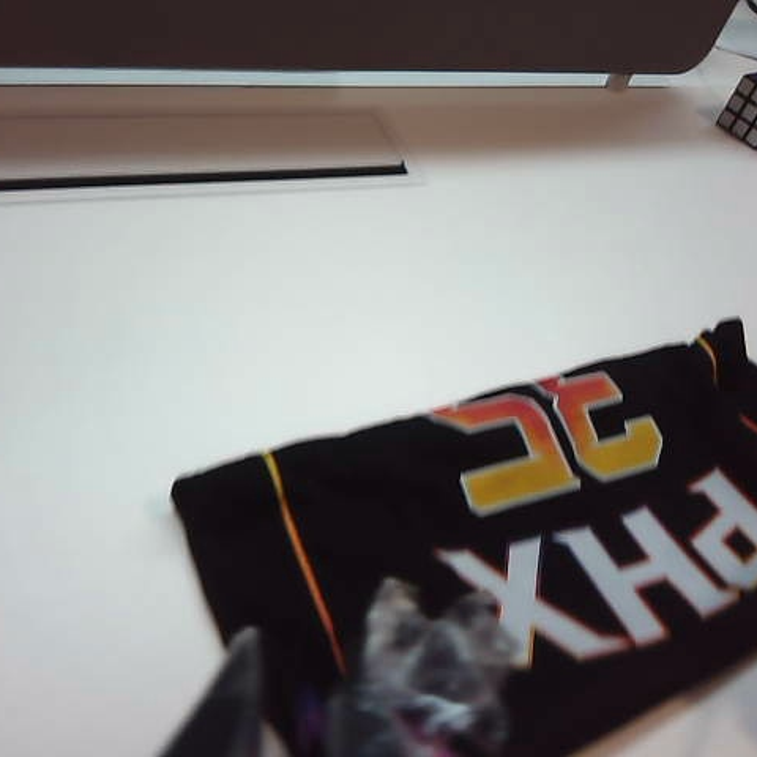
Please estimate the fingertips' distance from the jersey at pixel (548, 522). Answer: Close to 33.6 cm.
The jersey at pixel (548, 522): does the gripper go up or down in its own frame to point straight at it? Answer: You'd move down.
